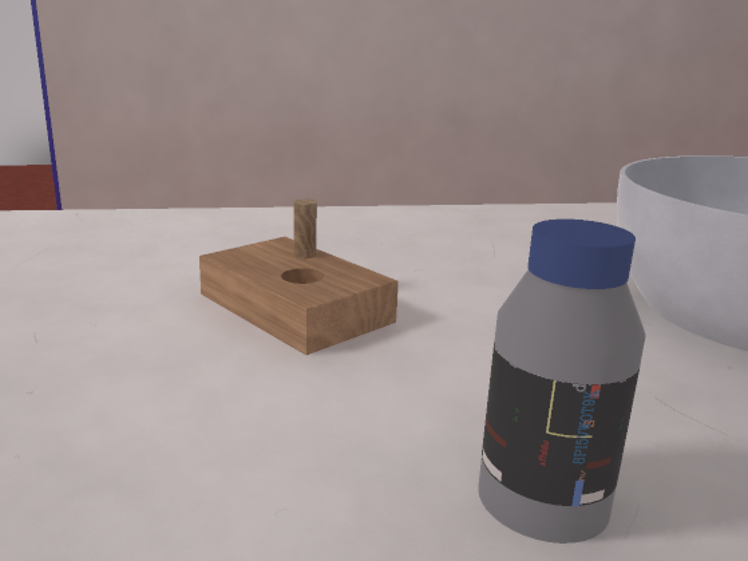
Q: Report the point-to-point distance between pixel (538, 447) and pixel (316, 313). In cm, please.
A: 15 cm
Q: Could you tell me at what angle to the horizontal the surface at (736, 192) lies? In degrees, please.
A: 82 deg
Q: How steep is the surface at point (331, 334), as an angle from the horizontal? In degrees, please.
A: 90 deg
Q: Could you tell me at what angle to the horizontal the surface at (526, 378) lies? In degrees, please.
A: 89 deg
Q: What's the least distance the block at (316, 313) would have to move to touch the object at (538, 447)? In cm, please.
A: 12 cm
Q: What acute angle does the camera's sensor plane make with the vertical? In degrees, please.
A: 21 deg
